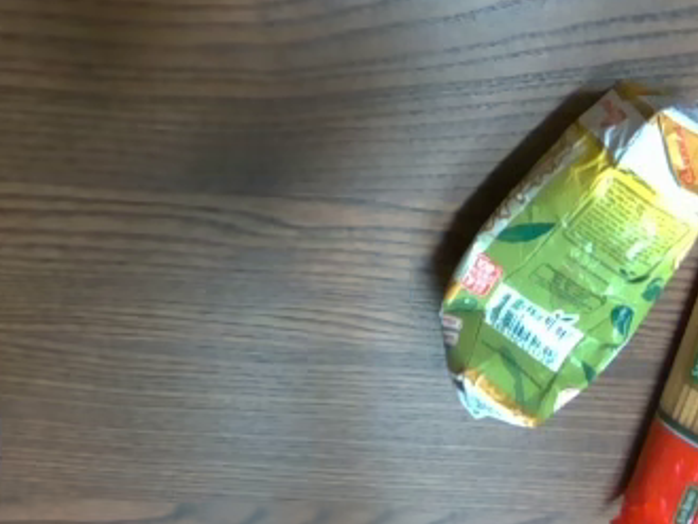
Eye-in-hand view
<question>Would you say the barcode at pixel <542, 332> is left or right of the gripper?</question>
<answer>Right, no doubt.</answer>
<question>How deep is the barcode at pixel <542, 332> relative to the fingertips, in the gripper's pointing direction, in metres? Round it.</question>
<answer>0.14 metres or so.</answer>
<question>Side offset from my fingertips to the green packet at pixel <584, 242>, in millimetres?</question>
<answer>Just about 85 millimetres right.</answer>
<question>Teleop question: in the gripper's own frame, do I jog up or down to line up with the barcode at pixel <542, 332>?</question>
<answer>Move the gripper down.</answer>
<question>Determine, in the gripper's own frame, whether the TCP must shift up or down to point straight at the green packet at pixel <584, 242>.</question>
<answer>You'd move down.</answer>
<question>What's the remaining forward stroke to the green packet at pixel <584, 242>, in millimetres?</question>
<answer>Around 138 millimetres forward.</answer>
